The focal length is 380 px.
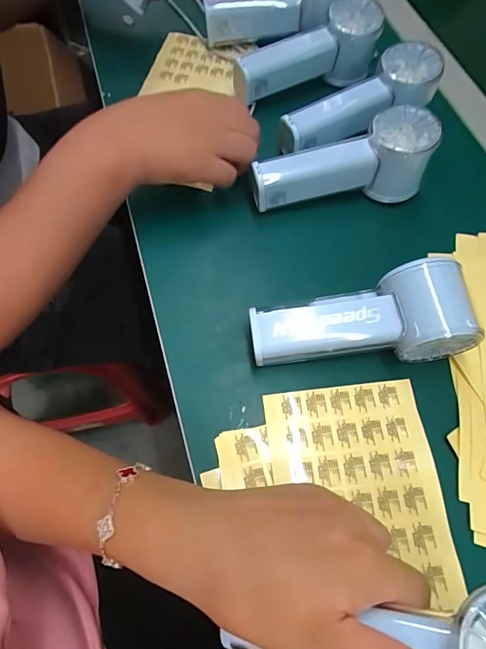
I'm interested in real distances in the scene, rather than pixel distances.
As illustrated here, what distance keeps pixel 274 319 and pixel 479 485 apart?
0.172m

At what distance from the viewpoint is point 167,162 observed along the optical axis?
0.288 meters

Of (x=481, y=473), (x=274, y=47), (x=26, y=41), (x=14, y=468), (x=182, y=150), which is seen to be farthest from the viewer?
(x=26, y=41)

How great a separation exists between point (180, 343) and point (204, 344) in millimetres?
19

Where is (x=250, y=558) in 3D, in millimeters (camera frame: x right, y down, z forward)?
(3, 98, 161)

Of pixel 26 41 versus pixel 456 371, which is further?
pixel 26 41

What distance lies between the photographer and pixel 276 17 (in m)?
0.402

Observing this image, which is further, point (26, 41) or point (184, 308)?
point (26, 41)

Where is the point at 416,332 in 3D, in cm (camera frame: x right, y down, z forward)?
(11.2, 0.5, 24.7)

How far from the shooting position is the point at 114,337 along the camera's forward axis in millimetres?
530

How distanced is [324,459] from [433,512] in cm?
7.3

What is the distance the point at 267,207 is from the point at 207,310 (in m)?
0.107

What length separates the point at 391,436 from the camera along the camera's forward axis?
25.7cm

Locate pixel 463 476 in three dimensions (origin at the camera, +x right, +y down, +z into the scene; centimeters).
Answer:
(14.5, 10.0, 25.3)

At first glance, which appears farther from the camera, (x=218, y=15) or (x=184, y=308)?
(x=218, y=15)

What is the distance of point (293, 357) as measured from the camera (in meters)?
0.265

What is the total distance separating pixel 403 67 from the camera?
1.130ft

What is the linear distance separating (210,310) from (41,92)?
1141 mm

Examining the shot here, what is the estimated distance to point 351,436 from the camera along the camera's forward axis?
256 mm

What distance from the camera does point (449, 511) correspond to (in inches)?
9.64

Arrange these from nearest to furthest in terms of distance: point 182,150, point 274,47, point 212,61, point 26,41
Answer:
point 182,150 → point 274,47 → point 212,61 → point 26,41

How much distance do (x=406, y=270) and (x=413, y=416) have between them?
0.328 ft

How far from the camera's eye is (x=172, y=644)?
0.342 meters
